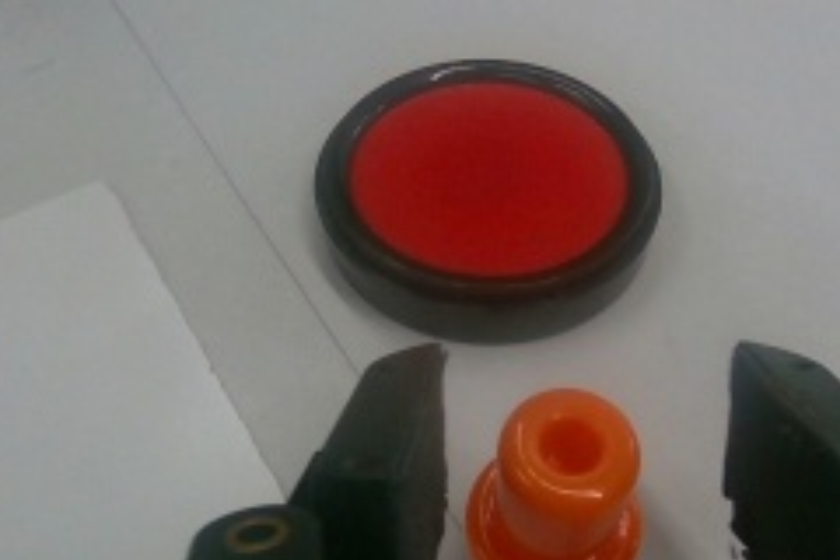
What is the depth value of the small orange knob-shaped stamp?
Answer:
~9.5 centimeters.
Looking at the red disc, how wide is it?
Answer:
~5.4 centimeters.
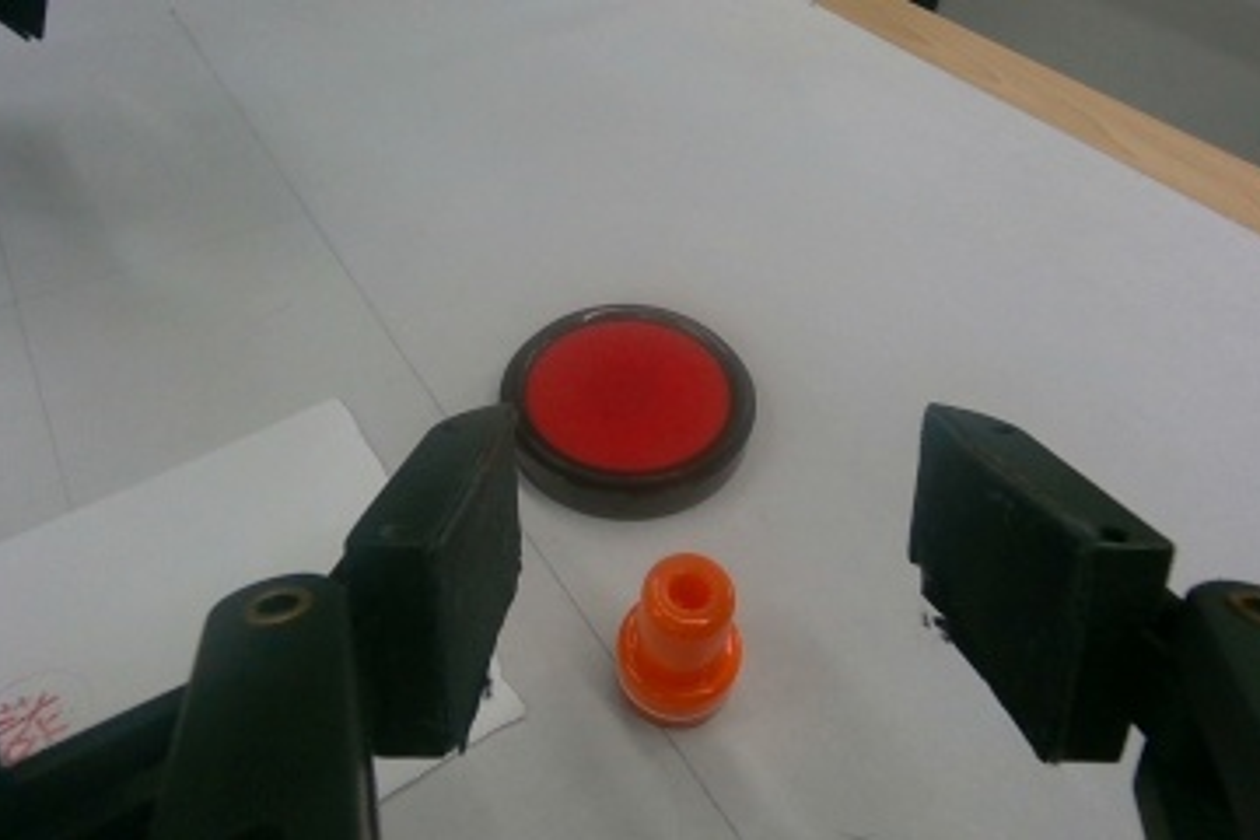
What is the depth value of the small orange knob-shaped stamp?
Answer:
~14.4 centimeters.
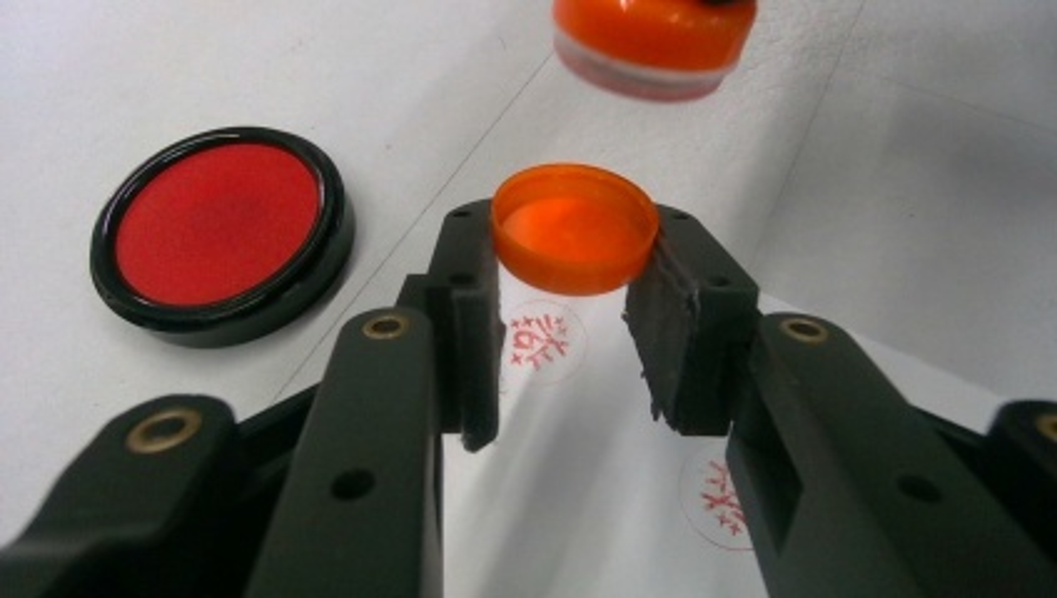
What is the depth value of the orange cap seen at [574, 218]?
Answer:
~8.6 centimeters.
